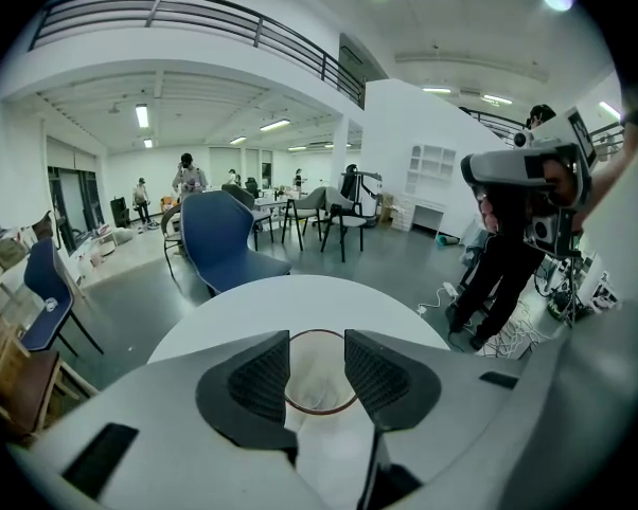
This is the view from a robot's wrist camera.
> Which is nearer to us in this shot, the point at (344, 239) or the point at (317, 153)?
point at (344, 239)
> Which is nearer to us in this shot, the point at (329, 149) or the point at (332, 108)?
point at (332, 108)
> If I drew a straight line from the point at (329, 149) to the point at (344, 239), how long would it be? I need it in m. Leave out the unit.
4.49
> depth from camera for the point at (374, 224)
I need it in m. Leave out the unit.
3.72
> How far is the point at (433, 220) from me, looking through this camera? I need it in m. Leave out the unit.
3.46
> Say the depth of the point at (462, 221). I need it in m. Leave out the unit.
3.00
